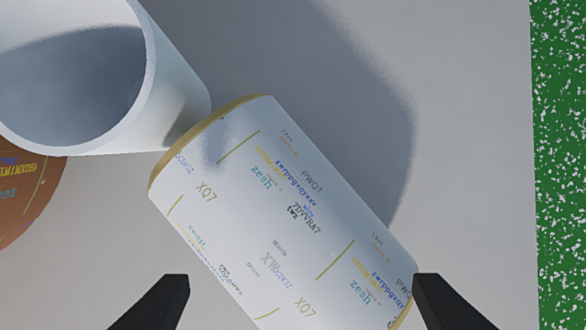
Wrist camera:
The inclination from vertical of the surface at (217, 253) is 54°.
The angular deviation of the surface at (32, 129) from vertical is 4°.
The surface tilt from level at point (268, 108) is 59°.
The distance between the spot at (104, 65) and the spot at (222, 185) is 9.8 centimetres.
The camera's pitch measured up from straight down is 2°.
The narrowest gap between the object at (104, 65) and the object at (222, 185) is 0.9 centimetres.
